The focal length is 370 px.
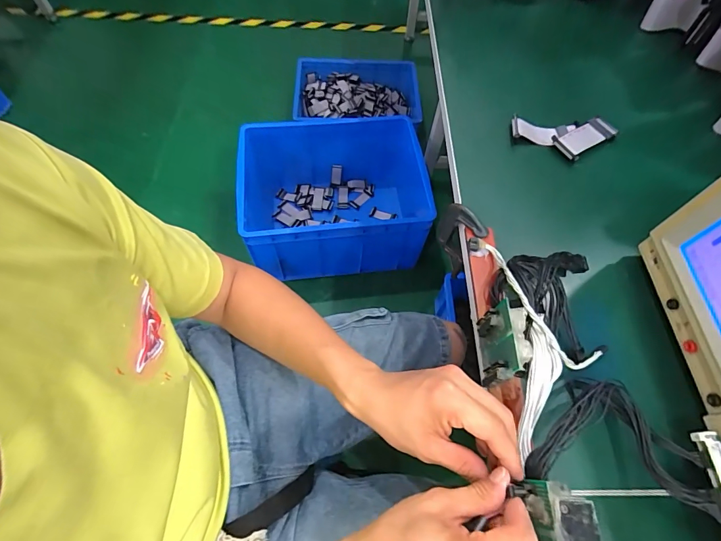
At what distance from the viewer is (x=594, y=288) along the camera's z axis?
1.374 feet

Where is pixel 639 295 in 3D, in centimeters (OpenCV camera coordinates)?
(31.5, 2.8, 42.3)

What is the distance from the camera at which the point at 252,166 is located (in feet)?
4.033

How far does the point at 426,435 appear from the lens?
29.9 cm

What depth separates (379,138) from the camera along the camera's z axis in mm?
1249

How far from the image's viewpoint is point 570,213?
518mm

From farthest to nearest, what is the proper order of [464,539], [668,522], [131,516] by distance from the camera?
1. [668,522]
2. [131,516]
3. [464,539]

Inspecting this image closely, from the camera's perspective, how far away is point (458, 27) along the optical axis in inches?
33.54

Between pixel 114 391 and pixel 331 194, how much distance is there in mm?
1225

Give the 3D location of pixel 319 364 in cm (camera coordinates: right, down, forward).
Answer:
(-4.1, 9.3, 37.0)

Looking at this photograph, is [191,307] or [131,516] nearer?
[131,516]

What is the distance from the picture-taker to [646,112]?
1.854 feet

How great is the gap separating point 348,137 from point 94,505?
1201mm

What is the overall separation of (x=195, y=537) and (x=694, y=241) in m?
0.534

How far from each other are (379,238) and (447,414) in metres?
0.835

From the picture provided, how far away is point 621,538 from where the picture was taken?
31.6 centimetres

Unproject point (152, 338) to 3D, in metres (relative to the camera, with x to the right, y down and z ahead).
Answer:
(-0.172, 0.057, 0.311)

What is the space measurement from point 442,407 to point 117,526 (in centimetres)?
23.6

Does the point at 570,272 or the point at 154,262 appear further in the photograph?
the point at 570,272

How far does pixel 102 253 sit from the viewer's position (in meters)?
0.264

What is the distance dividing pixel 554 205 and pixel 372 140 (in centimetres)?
84.2

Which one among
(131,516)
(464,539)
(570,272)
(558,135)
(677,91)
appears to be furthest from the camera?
(677,91)

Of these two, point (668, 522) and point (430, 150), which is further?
point (430, 150)
